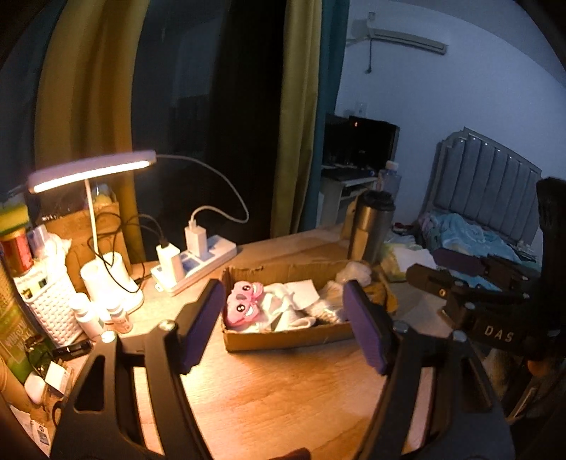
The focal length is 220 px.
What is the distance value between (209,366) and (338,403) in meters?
0.182

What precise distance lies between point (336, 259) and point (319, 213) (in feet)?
2.814

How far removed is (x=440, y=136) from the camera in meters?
1.475

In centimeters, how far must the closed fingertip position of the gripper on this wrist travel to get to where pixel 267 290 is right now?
20.8

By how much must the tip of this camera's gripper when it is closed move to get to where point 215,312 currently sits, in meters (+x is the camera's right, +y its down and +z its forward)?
(-0.034, 0.009, -0.027)

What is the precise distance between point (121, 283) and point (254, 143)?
2.891 ft

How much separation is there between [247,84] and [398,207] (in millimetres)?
1798

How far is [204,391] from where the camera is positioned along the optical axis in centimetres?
20.8

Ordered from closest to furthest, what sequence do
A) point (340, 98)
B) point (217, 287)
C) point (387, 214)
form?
1. point (217, 287)
2. point (387, 214)
3. point (340, 98)

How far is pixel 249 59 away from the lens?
2.635 feet

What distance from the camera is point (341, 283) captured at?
34.8cm

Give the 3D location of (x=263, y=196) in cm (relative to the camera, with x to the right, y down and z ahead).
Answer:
(-8.8, -16.1, 109.1)

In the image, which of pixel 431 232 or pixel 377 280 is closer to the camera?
pixel 377 280

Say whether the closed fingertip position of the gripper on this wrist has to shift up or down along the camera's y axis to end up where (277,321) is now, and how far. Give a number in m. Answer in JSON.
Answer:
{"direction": "down", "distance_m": 0.095}

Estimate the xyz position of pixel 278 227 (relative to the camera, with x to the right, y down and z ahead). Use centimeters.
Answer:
(-1.0, -0.7, 107.1)

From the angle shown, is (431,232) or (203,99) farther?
(431,232)

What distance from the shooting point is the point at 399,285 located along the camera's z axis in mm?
423

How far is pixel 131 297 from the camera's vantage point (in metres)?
0.306

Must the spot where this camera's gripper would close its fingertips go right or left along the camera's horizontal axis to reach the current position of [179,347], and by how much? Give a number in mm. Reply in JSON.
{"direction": "left", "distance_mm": 40}

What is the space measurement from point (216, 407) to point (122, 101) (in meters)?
0.543

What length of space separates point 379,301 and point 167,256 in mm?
354

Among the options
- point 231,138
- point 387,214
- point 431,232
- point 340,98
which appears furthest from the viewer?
point 340,98

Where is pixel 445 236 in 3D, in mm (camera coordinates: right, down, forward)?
(1143, 57, 1183)

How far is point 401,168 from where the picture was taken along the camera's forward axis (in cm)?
180.1

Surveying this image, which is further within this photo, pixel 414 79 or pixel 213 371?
pixel 414 79

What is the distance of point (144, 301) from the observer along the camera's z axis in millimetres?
324

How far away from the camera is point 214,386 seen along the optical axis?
0.218m
